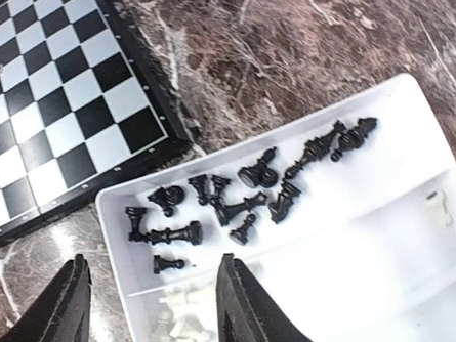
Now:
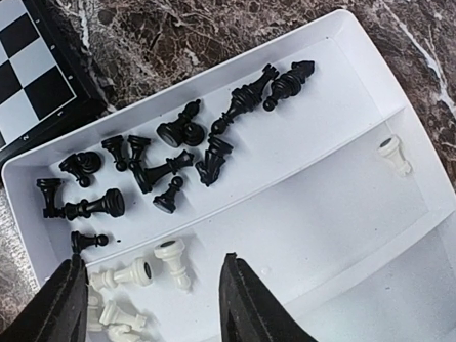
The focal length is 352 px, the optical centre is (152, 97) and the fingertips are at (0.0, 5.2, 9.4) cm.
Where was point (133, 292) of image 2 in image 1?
[202, 311]
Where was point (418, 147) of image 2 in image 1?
out of view
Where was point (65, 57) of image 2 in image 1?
[157, 99]
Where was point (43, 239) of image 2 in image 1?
[126, 260]
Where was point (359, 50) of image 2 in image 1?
[416, 112]
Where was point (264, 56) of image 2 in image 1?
[334, 113]
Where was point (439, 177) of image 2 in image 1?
out of view
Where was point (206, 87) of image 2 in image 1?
[283, 138]
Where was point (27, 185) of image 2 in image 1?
[116, 212]
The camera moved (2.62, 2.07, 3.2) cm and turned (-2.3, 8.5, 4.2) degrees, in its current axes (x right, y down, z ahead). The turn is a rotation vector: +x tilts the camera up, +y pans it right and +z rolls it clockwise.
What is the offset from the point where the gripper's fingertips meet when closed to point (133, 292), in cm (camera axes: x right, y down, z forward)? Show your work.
Same point in image 1: (202, 311)
Lens distortion: too large to triangulate
Estimated depth: about 20.8 cm
Right of the camera: about -1.2 cm
Down from the camera: about 12.9 cm
Offset = (right, down, depth) - fingertips = (-1.2, 12.9, 20.8) - (0.0, 5.2, 9.4) = (-1.2, 7.7, 11.4) cm
Between the fingers? no
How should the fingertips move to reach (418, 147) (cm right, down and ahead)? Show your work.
Same point in image 1: out of view, so can't triangulate
Estimated depth: about 19.0 cm
Right of the camera: about 18.1 cm
Down from the camera: about 3.4 cm
Offset = (right, down, depth) - fingertips = (18.1, 3.4, 19.0) - (0.0, 5.2, 9.4) = (18.1, -1.8, 9.6) cm
Between the fingers? no
